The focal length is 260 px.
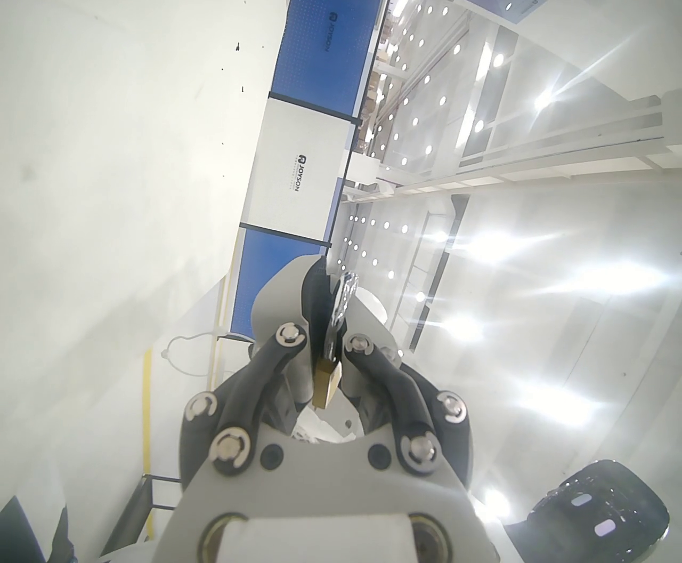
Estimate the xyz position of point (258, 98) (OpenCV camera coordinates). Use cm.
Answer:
(-14.6, -36.8, 49.9)

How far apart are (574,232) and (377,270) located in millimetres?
6086

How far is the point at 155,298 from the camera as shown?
0.965ft

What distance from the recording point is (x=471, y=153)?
5.613 m

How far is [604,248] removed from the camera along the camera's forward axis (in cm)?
309.5

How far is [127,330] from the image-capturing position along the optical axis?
0.802ft

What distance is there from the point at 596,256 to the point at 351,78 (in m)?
3.809

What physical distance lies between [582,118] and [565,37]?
1.524m

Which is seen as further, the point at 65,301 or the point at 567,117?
the point at 567,117

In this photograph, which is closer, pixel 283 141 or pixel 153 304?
pixel 153 304

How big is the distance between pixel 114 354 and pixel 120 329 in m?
0.024

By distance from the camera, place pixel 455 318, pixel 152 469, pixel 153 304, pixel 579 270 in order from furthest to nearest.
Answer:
pixel 455 318, pixel 579 270, pixel 152 469, pixel 153 304

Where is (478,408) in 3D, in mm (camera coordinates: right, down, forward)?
(2601, 2254, 4387)

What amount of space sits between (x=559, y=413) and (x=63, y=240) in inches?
187.44

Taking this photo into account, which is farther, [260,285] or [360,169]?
[360,169]

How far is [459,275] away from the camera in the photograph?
18.312 feet

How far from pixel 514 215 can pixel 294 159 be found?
414.8 cm

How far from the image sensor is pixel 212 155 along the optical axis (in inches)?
14.16

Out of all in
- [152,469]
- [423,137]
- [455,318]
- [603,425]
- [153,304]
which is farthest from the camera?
[423,137]

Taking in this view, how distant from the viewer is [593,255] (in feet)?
10.542

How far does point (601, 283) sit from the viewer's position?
10.027 ft

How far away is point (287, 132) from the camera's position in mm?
2742

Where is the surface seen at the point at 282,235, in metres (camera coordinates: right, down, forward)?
(-0.590, -0.552, 3.105)
